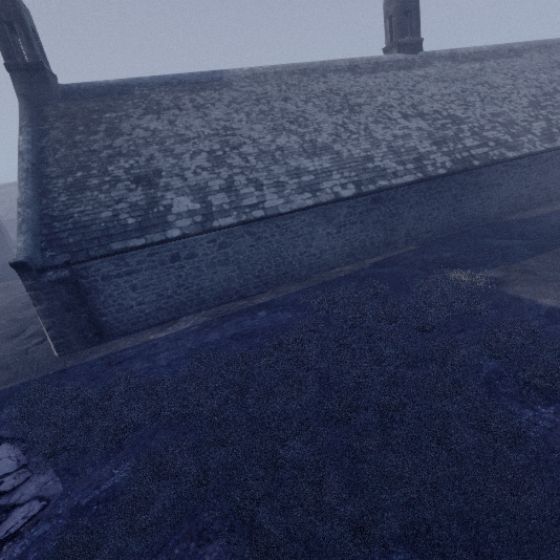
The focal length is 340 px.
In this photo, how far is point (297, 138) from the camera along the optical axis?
47.9 ft

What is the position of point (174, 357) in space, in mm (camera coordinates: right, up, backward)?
(-2980, -2199, -9719)

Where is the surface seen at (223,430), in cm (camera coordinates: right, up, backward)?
(-100, -272, -610)

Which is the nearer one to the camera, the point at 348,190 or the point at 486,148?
the point at 348,190

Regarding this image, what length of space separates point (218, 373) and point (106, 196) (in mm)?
8083

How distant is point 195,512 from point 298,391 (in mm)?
2700

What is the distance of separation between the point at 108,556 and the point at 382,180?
1377cm

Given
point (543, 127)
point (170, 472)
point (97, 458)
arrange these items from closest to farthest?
point (170, 472) → point (97, 458) → point (543, 127)

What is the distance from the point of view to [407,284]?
1126cm

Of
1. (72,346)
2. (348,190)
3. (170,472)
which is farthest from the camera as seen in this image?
(348,190)

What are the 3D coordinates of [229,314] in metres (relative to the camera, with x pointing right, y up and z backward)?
(-1.75, -1.19, -11.83)

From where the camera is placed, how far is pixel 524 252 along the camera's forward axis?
11.9 meters

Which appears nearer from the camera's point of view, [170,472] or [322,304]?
[170,472]

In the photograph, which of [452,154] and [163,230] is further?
[452,154]

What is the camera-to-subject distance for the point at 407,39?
1910 cm

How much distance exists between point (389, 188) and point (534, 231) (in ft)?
21.6

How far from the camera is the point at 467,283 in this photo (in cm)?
969

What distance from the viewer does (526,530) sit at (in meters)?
3.81

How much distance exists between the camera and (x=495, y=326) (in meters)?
7.44

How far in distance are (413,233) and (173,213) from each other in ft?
33.5

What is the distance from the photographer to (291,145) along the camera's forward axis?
14.4 metres

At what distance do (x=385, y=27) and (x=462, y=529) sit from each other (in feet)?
79.5

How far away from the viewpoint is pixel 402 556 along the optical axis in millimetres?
3982
